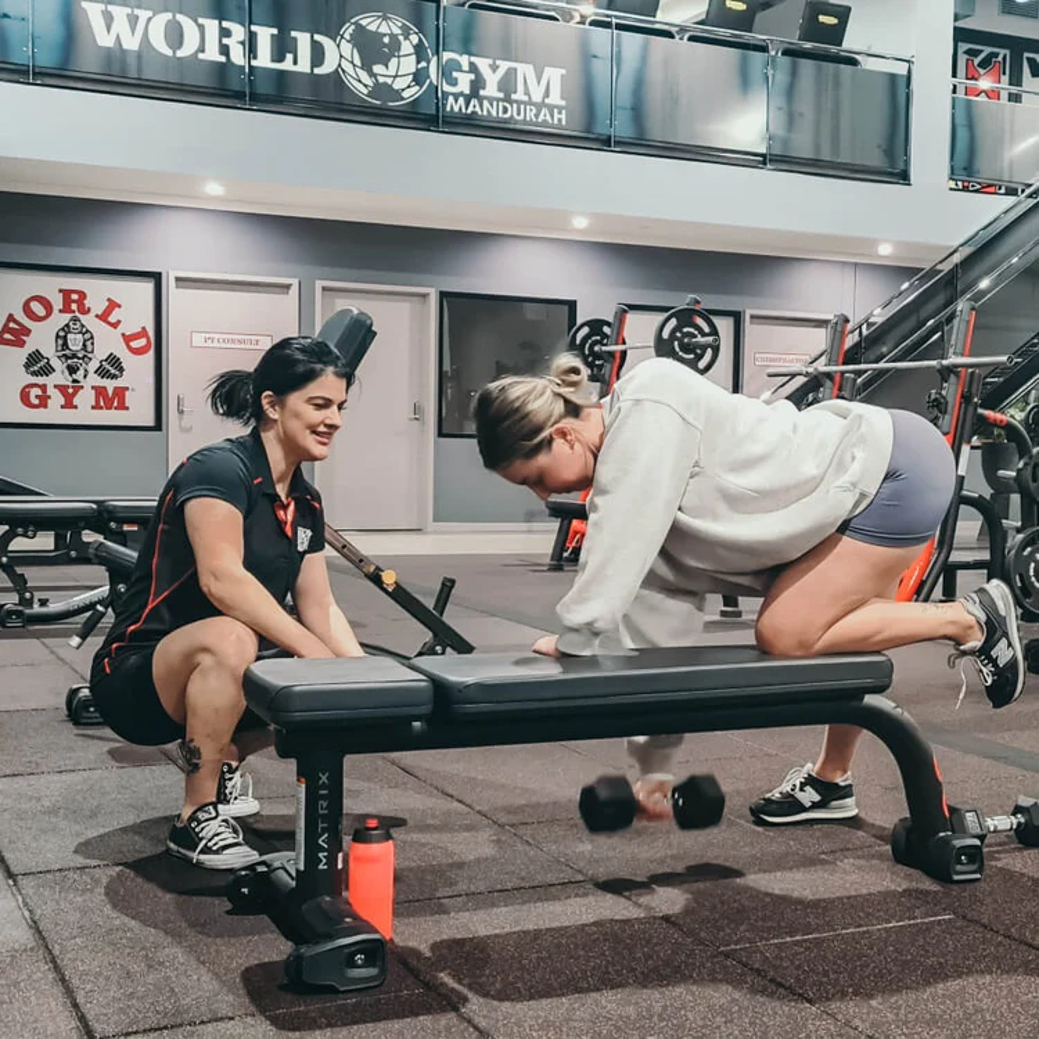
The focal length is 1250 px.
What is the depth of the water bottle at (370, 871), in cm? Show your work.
Edges: (376, 817), (373, 928)
Real size ≈ 16.9 cm
Size in pixels = √((376 − 373)² + (928 − 817)²) = 111 px
Depth = focal length × real size ÷ size in pixels = 1250 × 16.9 ÷ 111 = 190.3 cm
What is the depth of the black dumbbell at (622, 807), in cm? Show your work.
Edges: (578, 803), (725, 803)
Real size ≈ 23.9 cm
Size in pixels = 725 − 578 = 147 px
Depth = focal length × real size ÷ size in pixels = 1250 × 23.9 ÷ 147 = 203.2 cm
